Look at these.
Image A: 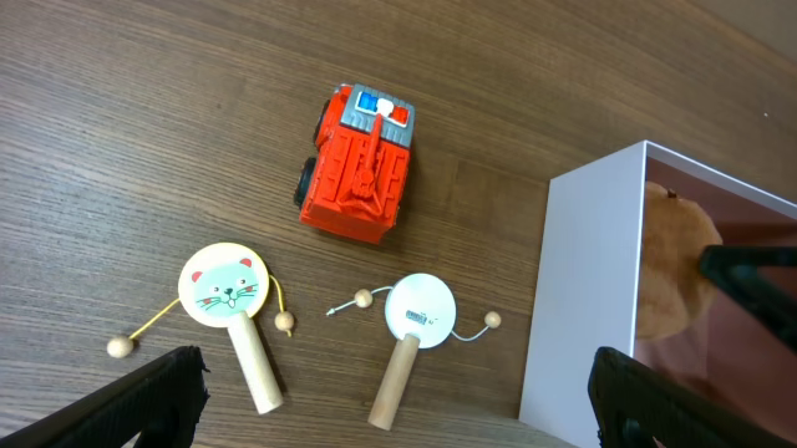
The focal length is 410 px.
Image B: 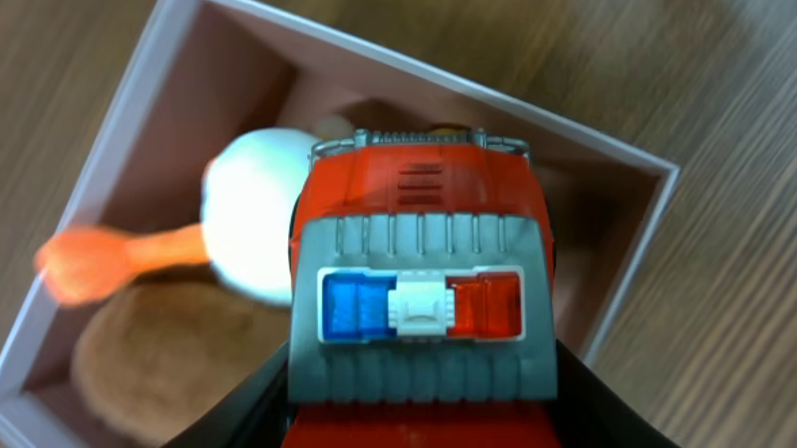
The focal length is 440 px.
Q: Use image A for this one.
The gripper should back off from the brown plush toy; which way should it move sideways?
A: left
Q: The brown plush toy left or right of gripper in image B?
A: left
